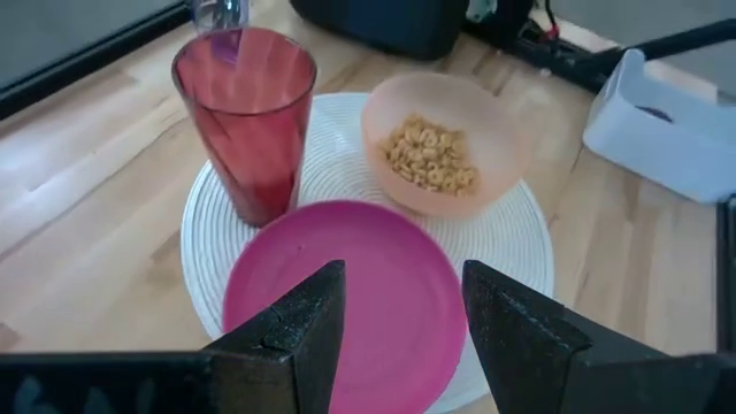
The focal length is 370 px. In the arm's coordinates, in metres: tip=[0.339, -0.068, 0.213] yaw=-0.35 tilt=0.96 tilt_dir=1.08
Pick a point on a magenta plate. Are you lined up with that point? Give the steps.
Magenta plate: pixel (405, 314)
Where the gripper would land, going straight down: (330, 391)
Offset right in the picture ≈ 0.061 m
Offset up in the picture ≈ 0.062 m
Picture right, in the arm's axes = (cos(yaw), sin(yaw)) = (cos(-0.35), sin(-0.35)) = (0.939, -0.343)
Picture up, in the arm's axes = (-sin(yaw), cos(yaw)) = (0.343, 0.939)
Move = offset right · picture right + offset up · picture up = 0.061 · (0.939, -0.343) + 0.062 · (0.343, 0.939) = (0.079, 0.037) m
Target = tip + move = (0.339, -0.068) + (0.079, 0.037) = (0.418, -0.031) m
Distance to move = √(0.079² + 0.037²) = 0.087 m
Lined up (within 0.02 m)? 0.087 ≥ 0.02, so no
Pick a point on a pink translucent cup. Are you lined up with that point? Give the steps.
Pink translucent cup: pixel (244, 70)
Where the gripper would land, going straight down: (330, 391)
Offset right in the picture ≈ -0.090 m
Offset up in the picture ≈ 0.198 m
Picture right, in the arm's axes = (cos(yaw), sin(yaw)) = (cos(-0.35), sin(-0.35)) = (0.939, -0.343)
Picture up, in the arm's axes = (-sin(yaw), cos(yaw)) = (0.343, 0.939)
Move = offset right · picture right + offset up · picture up = -0.090 · (0.939, -0.343) + 0.198 · (0.343, 0.939) = (-0.017, 0.217) m
Target = tip + move = (0.339, -0.068) + (-0.017, 0.217) = (0.322, 0.149) m
Distance to move = √((-0.017)² + 0.217²) = 0.218 m
Lined up (within 0.02 m)? 0.218 ≥ 0.02, so no
